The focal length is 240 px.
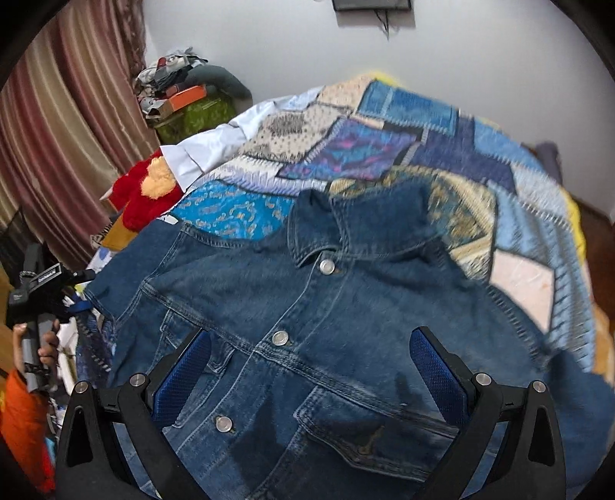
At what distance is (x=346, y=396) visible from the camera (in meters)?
0.163

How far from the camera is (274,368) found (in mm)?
196

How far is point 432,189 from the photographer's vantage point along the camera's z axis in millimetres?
268

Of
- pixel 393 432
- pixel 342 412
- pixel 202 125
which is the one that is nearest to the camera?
pixel 393 432

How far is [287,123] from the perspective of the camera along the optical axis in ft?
1.728

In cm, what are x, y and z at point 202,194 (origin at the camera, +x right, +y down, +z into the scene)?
(-20.8, -12.6, 41.6)

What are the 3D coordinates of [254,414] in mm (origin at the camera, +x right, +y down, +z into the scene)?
(-48, 134, 170)

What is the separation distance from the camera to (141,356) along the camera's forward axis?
253mm

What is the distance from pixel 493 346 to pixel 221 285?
316 mm

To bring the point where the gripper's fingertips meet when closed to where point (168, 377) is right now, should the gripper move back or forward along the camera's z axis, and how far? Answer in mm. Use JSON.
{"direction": "back", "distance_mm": 61}

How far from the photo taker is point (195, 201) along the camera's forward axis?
1.330 feet

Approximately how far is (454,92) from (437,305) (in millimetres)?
1369

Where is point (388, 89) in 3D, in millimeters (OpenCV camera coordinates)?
(223, -483, 516)

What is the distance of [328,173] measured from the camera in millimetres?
380

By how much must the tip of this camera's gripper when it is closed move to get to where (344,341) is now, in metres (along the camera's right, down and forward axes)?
(0.030, 0.037, 0.073)

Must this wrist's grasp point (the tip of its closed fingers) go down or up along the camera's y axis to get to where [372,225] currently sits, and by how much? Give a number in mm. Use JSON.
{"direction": "up", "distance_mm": 74}

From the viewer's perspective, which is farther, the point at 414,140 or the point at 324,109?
the point at 324,109

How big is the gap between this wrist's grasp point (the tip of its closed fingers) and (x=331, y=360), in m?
0.082

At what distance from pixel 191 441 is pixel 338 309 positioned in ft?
0.656

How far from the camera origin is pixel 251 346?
0.228 meters

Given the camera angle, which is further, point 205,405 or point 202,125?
point 202,125

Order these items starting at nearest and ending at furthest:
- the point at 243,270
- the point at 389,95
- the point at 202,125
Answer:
1. the point at 243,270
2. the point at 389,95
3. the point at 202,125

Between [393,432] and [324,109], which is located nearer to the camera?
[393,432]

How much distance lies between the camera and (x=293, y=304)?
9.94 inches

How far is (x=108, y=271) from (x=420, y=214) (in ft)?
1.596

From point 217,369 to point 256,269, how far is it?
13.6 cm

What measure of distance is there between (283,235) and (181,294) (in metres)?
0.164
